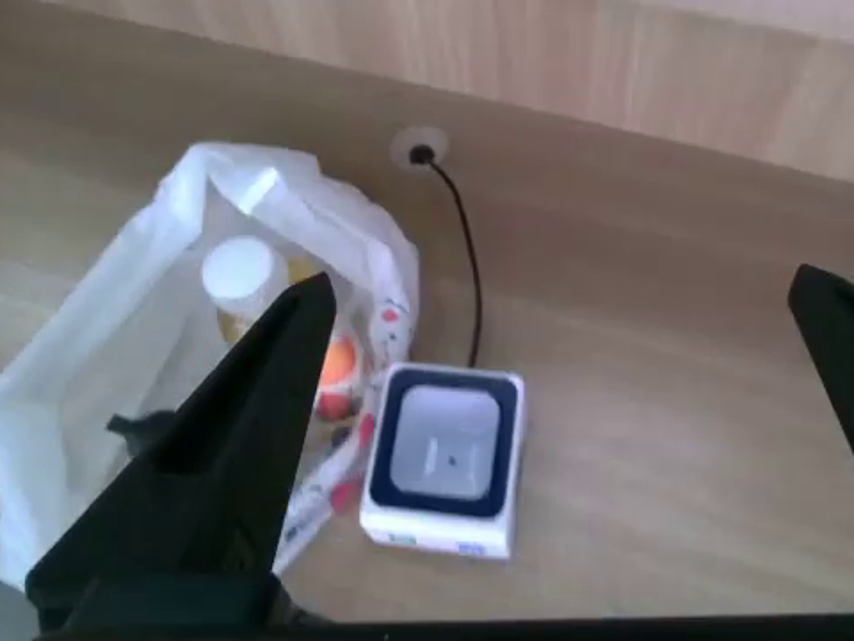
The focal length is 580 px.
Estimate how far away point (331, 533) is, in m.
0.402
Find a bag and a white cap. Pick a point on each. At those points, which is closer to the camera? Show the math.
Bag: at (130, 346), depth ≈ 43.8 cm
White cap: at (244, 266), depth ≈ 33.8 cm
Comparison: 33.8 < 43.8
Closer: white cap
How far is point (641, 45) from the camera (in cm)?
52.2
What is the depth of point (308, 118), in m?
0.606
